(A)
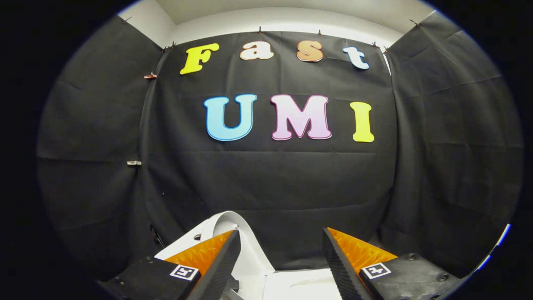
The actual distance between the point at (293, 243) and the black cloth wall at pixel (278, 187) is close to four hundred twenty-four millimetres.
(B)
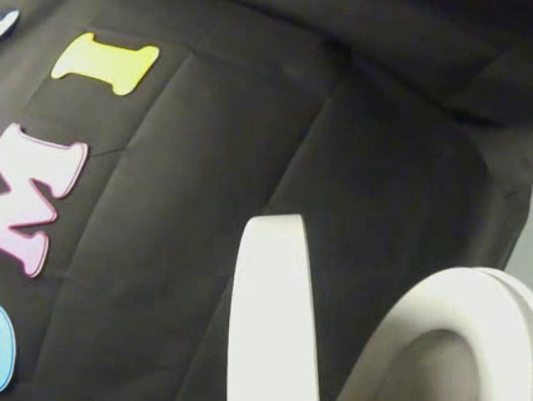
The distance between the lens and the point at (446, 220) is eight hundred thirty-five millimetres.
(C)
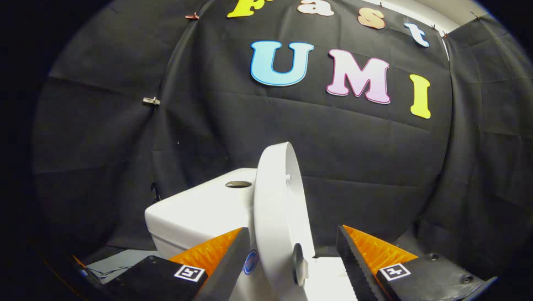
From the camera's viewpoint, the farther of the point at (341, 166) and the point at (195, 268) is the point at (341, 166).
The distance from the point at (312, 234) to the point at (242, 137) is six hundred fifty-six millimetres.
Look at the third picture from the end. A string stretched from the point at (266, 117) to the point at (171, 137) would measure five hundred ninety-three millimetres.
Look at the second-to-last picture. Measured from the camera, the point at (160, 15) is nine hundred fourteen millimetres away.
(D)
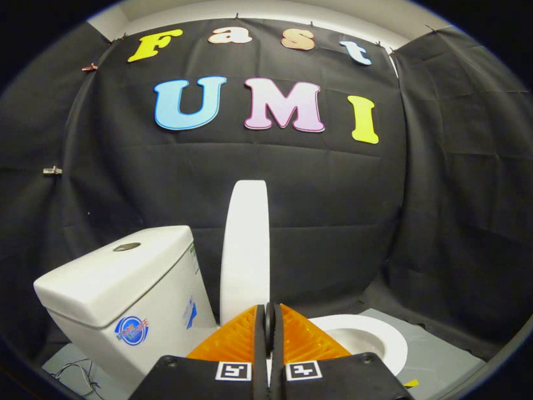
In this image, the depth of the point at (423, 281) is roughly seven hundred sixty-two millimetres.
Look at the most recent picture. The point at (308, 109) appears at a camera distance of eight hundred thirty-five millimetres.
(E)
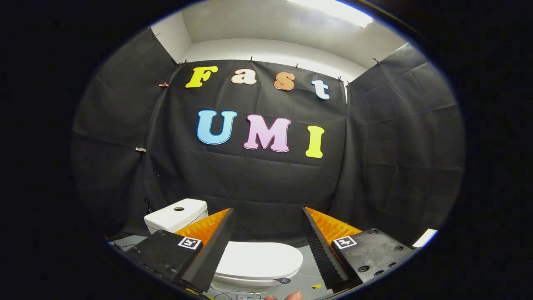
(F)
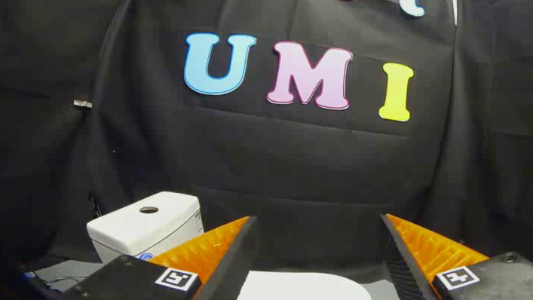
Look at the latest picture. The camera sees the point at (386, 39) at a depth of nine hundred forty-nine millimetres.
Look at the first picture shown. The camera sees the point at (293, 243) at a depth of eight hundred fifty-five millimetres.
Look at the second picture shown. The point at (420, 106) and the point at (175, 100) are five hundred forty-nine millimetres apart.
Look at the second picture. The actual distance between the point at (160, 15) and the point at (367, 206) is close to seven hundred fifty-seven millimetres.
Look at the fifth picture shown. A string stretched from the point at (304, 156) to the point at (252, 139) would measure four hundred thirty-two millimetres.
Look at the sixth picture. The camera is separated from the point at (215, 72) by nine hundred sixty millimetres.
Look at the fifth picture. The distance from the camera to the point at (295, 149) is one thousand twenty-eight millimetres.
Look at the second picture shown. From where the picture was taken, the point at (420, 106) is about eight hundred ninety-four millimetres away.
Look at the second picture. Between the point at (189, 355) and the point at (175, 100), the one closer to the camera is the point at (189, 355).
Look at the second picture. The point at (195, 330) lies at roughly seven hundred fifty-two millimetres from the camera.
